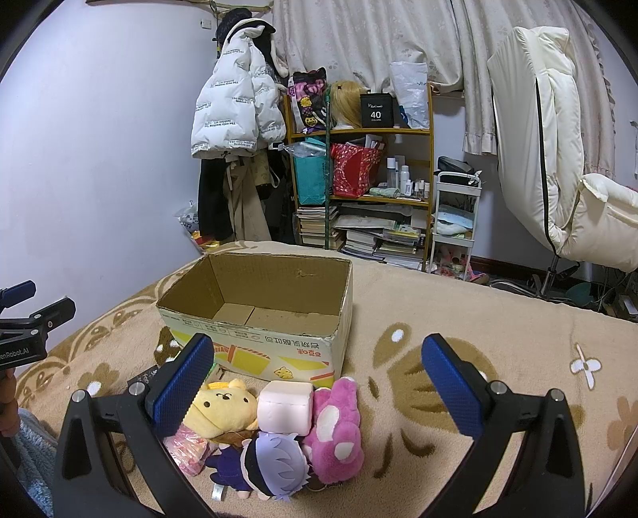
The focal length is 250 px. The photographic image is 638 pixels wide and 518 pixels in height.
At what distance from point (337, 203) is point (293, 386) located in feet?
3.50

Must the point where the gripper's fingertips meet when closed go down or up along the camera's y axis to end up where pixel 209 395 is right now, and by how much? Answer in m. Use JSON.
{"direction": "down", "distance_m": 0.102}

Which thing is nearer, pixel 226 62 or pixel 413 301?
pixel 413 301

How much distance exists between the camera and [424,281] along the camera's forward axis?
1.567 feet

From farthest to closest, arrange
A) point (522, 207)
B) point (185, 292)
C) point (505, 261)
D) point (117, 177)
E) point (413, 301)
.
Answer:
point (505, 261) → point (117, 177) → point (522, 207) → point (413, 301) → point (185, 292)

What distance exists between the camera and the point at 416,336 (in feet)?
1.13

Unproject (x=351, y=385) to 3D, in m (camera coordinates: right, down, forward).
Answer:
(0.036, 0.127, 0.234)

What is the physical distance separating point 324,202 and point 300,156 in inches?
10.17

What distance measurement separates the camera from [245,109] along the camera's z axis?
864mm

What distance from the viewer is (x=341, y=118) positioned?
101.6 centimetres

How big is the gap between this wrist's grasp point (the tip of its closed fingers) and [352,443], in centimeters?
13.1

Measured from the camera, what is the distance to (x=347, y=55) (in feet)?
3.10

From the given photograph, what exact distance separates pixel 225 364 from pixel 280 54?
1.51 m

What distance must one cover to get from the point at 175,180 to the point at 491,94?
1652mm

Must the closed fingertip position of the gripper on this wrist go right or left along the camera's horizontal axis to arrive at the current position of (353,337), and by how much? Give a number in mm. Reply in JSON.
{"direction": "right", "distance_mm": 54}

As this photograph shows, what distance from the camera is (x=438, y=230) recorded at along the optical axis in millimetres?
963

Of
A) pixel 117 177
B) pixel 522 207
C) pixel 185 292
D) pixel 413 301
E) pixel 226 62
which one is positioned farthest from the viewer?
pixel 117 177

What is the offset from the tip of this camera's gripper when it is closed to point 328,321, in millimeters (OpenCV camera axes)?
(17, 54, 254)

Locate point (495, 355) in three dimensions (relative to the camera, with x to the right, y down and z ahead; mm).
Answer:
(266, 136, 277)

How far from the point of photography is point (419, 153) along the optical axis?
110.6cm

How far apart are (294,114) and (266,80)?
0.786ft

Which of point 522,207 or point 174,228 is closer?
point 522,207

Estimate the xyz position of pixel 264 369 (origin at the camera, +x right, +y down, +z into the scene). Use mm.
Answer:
(-66, 130, 282)

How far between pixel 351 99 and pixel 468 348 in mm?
1089

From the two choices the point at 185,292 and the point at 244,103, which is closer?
the point at 185,292

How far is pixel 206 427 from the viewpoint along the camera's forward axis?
187 millimetres

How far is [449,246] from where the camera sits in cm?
119.6
